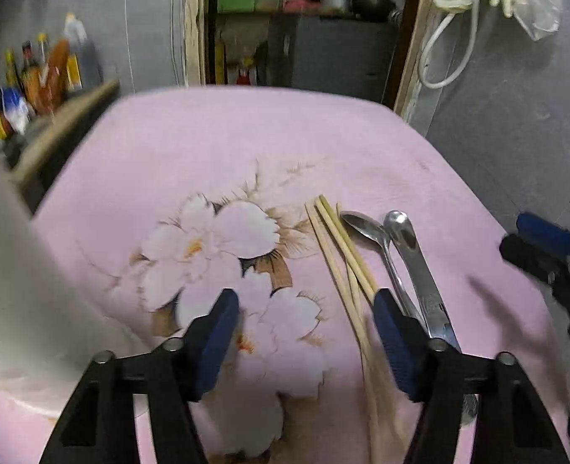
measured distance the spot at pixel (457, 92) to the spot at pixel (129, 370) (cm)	99.0
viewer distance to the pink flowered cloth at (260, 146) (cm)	24.2
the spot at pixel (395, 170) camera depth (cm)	23.4
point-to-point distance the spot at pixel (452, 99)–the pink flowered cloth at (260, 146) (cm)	82.0
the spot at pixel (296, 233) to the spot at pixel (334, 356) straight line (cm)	8.7
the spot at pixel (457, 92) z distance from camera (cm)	62.6
